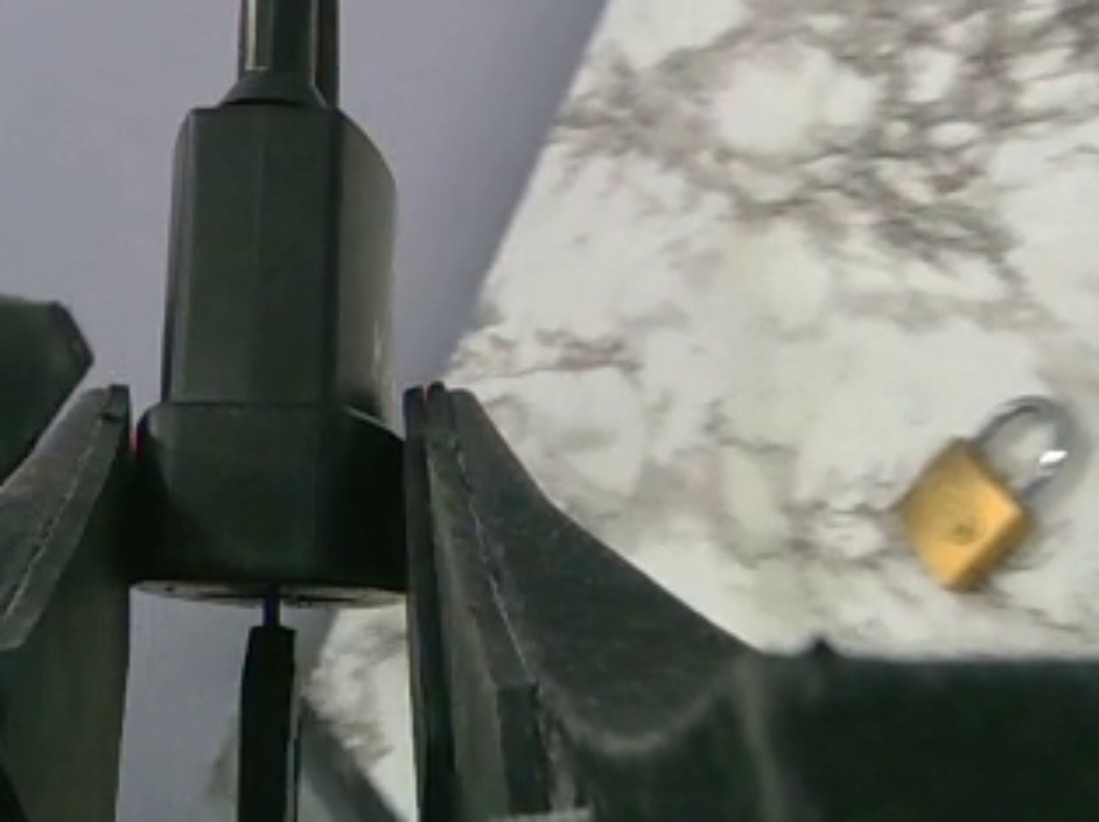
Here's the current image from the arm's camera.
Physically, the small brass padlock seen at (964, 515) is about 2.3 inches in length.
The black padlock seen at (264, 442) appears at a camera distance of 5.0 inches.
To grasp the small brass padlock seen at (964, 515), the gripper must open about 1.2 inches.
Measured from the camera, the small brass padlock seen at (964, 515) is 15.3 inches away.
